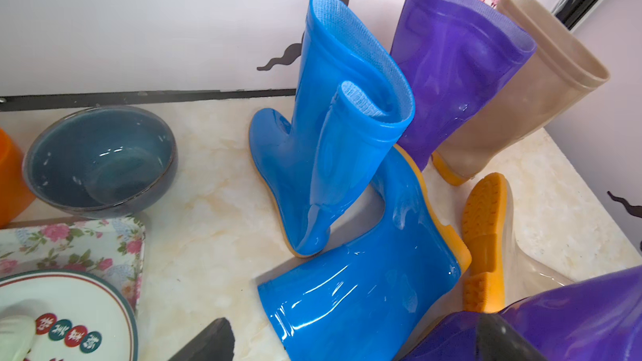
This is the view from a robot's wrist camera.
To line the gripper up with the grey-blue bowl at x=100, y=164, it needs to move 12.8in left.
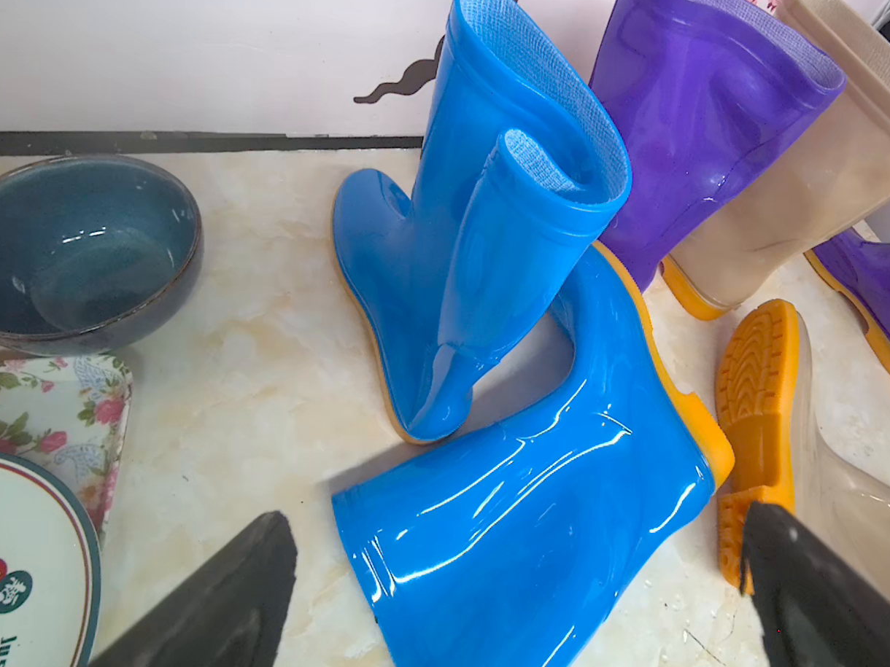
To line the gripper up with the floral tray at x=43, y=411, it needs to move 11.9in left.
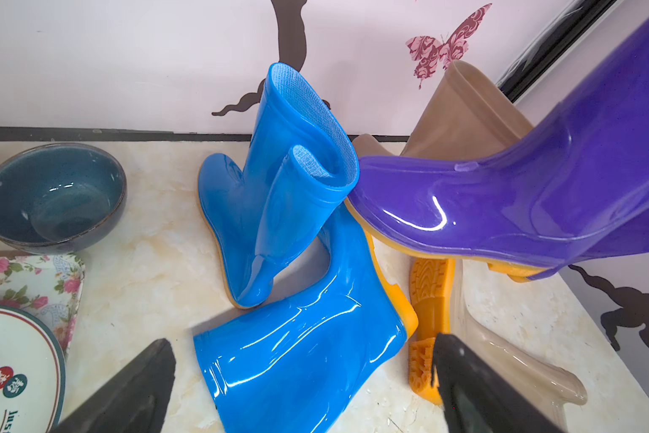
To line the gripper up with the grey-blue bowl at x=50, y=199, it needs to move 12.8in left.
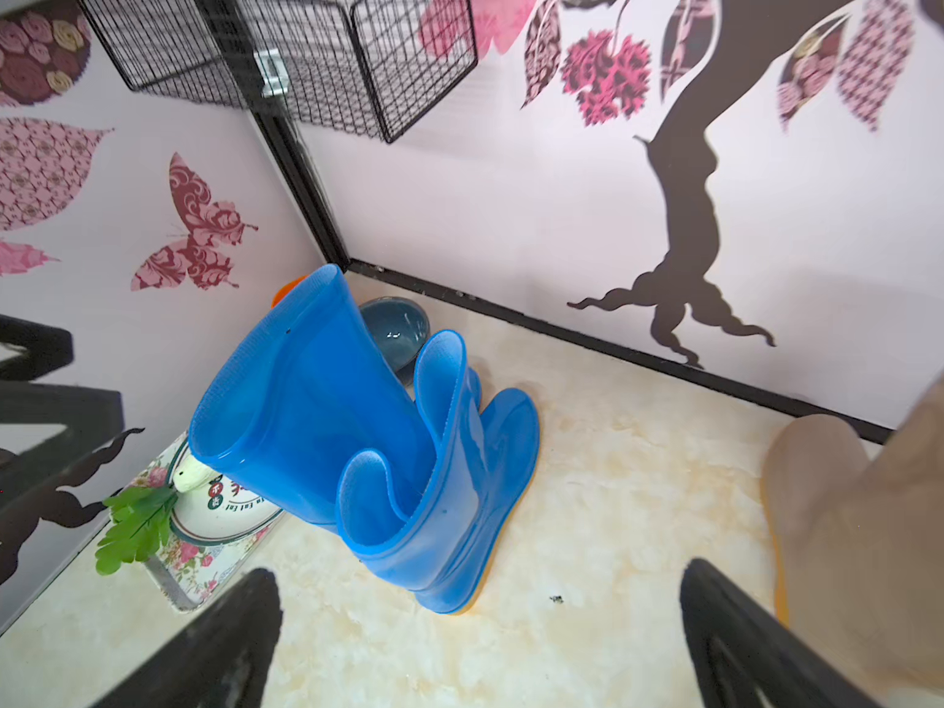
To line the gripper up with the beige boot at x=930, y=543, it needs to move 9.1in right.
